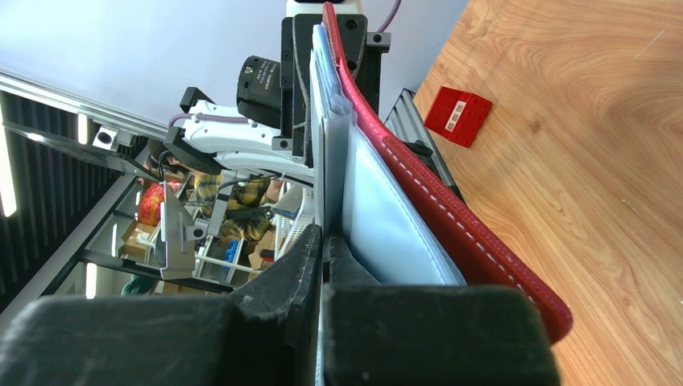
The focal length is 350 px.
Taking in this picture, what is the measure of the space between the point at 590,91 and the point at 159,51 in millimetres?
719

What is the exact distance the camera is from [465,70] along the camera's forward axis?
52.5 cm

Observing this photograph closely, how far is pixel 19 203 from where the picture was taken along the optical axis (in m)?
3.21

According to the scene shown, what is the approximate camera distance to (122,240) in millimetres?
4163

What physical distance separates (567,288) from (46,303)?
0.32 meters

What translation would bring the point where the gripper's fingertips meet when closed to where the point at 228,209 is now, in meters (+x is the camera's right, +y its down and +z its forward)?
(-0.299, 0.033, 0.812)

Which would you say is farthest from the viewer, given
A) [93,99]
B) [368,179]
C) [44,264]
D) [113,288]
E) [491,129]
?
[113,288]

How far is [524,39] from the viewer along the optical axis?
1.347 feet

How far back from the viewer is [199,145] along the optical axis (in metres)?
0.48

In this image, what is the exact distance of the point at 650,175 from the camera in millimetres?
234

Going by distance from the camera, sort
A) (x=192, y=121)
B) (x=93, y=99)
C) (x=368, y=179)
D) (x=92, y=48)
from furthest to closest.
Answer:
(x=93, y=99)
(x=92, y=48)
(x=192, y=121)
(x=368, y=179)

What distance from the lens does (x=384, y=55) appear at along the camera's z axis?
70.2cm

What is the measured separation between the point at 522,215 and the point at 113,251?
189.65 inches

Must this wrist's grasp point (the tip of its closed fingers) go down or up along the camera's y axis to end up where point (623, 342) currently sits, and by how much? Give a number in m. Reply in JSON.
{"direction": "down", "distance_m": 0.079}

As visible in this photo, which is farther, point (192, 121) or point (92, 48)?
point (92, 48)

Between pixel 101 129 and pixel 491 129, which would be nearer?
pixel 491 129

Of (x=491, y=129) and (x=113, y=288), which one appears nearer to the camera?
(x=491, y=129)

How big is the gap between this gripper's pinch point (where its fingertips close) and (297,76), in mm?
139

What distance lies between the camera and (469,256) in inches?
3.05

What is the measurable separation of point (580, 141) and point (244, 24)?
0.59 meters

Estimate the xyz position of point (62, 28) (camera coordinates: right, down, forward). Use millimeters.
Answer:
(-529, -313, 657)

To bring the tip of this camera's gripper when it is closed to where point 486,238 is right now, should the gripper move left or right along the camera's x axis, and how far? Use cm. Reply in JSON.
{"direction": "right", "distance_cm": 3.8}

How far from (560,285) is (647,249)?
6.6 centimetres

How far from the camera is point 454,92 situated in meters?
0.47

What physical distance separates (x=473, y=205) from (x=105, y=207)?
4.78 meters

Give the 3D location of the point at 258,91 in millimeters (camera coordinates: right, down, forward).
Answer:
(-73, -93, 320)

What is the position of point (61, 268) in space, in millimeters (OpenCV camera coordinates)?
(-3048, 861, 3771)
